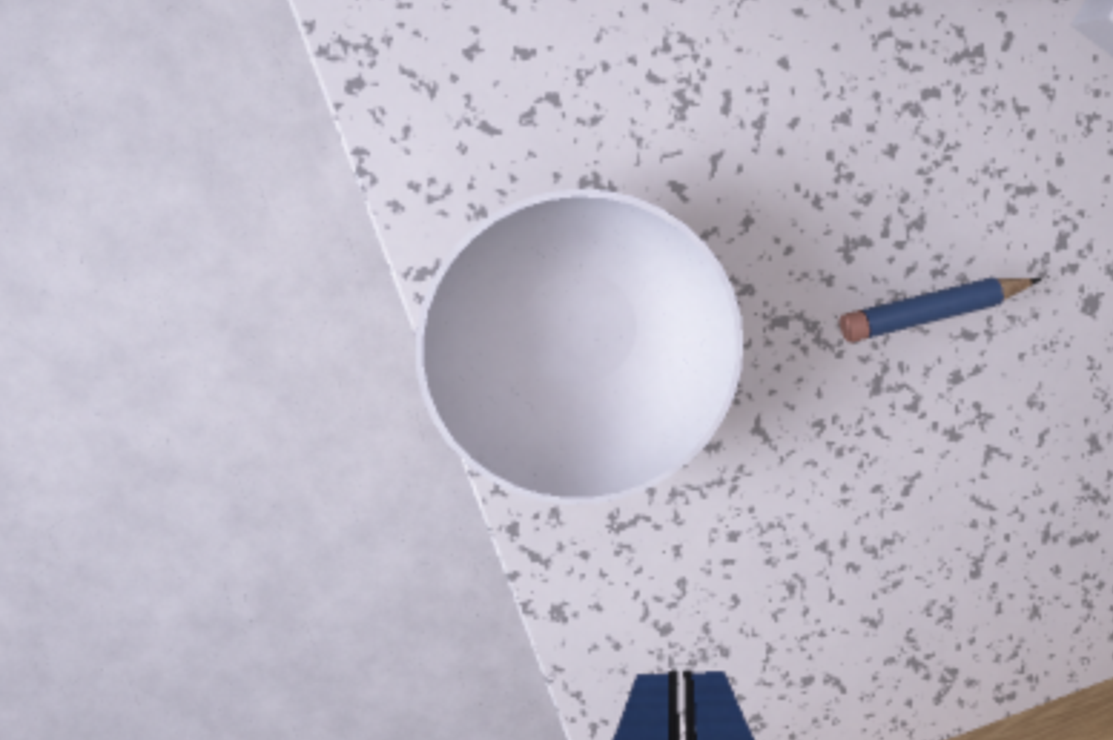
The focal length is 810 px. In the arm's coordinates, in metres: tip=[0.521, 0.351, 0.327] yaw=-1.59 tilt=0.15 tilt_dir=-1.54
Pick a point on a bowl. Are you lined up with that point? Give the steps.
Bowl: pixel (578, 345)
Going straight down, the gripper lands at: (584, 313)
Error right in the image ≈ -0.004 m
Error up in the image ≈ -0.014 m
Image right, in the arm's axes = (cos(yaw), sin(yaw)) = (cos(-1.59), sin(-1.59)) = (-0.019, -1.000)
Image up, in the arm's axes = (-sin(yaw), cos(yaw)) = (1.000, -0.019)
Move = error right × image right + error up × image up = -0.004 × (-0.019, -1.000) + (-0.014) × (1.000, -0.019) = (-0.014, 0.004) m
Target = tip + move = (0.521, 0.351) + (-0.014, 0.004) = (0.507, 0.355) m
Length of the move = √((-0.014)² + 0.004²) = 0.015 m
Lined up (within 0.02 m)? 0.015 < 0.02, so yes
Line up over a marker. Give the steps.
Marker: pixel (930, 308)
Going straight down, the gripper lands at: (584, 313)
Error right in the image ≈ 0.166 m
Error up in the image ≈ -0.006 m
Image right, in the arm's axes = (cos(yaw), sin(yaw)) = (cos(-1.59), sin(-1.59)) = (-0.019, -1.000)
Image up, in the arm's axes = (-sin(yaw), cos(yaw)) = (1.000, -0.019)
Move = error right × image right + error up × image up = 0.166 × (-0.019, -1.000) + (-0.006) × (1.000, -0.019) = (-0.009, -0.166) m
Target = tip + move = (0.521, 0.351) + (-0.009, -0.166) = (0.512, 0.185) m
Length of the move = √((-0.009)² + (-0.166)²) = 0.166 m
Lined up before moving (within 0.02 m)? 0.166 ≥ 0.02, so no
